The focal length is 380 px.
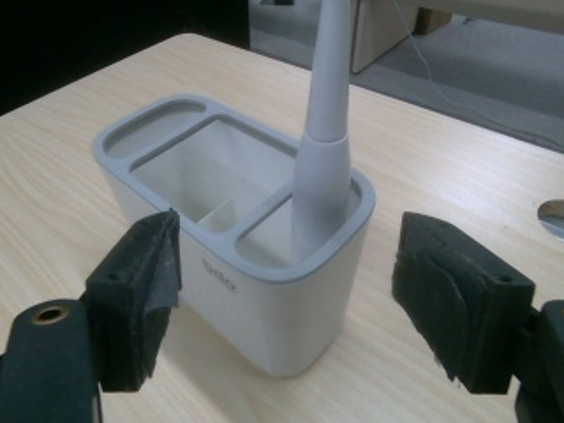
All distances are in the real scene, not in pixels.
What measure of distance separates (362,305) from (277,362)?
0.269 ft

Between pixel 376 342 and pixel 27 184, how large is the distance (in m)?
0.335

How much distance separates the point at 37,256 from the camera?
286mm

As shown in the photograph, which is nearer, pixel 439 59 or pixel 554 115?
pixel 554 115

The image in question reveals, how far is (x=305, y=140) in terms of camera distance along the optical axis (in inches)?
5.74

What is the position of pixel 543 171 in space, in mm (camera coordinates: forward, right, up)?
(355, 231, 35)

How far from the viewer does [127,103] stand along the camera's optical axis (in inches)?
17.44

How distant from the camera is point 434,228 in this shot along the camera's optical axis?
0.090m

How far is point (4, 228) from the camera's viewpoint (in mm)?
306

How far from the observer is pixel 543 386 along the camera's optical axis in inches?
2.59

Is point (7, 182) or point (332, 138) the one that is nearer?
point (332, 138)

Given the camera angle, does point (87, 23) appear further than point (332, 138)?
Yes

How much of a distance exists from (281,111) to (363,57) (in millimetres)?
1542

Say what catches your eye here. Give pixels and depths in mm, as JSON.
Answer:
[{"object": "brush", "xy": [323, 168], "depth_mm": 148}, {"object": "caddy", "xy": [233, 265], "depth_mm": 147}]

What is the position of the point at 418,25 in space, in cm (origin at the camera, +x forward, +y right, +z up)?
(206.3, 71.4, 97.7)

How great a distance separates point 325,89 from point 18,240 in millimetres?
291

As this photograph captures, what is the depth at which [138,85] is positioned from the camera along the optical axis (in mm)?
471

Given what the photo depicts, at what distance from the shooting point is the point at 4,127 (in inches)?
16.22
